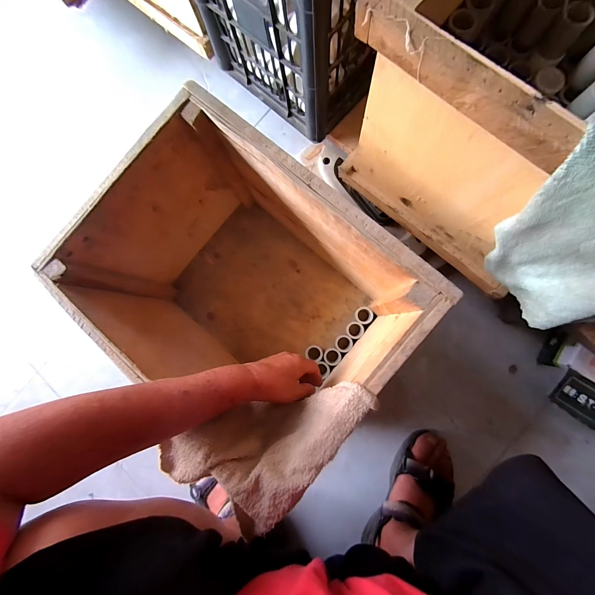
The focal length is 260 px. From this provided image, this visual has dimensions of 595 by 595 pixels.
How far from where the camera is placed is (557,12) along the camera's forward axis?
0.964ft

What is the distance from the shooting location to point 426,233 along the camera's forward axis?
399 mm

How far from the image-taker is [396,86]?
253mm

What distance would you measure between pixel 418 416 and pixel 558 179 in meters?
0.449

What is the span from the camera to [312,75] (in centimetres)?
33.8

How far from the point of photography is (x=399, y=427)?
19.99 inches

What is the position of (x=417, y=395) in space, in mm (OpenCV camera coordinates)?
(235, 192, 513)

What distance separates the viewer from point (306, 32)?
0.967 feet

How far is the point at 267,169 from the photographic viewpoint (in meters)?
0.331

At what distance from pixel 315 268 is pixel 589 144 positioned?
397mm

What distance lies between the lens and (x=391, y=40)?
0.679ft

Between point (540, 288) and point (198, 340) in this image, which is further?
point (198, 340)

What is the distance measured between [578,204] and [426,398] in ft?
1.356

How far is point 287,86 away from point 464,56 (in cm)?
30.0

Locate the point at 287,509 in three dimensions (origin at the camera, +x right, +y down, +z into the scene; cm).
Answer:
(-1.0, 21.2, 26.2)

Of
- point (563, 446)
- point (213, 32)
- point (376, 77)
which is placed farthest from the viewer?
point (563, 446)

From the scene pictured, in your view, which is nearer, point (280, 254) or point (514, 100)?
point (514, 100)

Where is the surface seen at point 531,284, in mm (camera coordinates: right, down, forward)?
(254, -14, 284)

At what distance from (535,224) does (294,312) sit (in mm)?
385

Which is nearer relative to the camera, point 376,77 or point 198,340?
point 376,77

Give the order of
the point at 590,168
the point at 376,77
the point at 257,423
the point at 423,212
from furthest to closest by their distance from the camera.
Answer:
the point at 423,212, the point at 257,423, the point at 376,77, the point at 590,168

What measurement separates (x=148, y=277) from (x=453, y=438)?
2.069 ft

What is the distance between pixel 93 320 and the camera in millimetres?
305
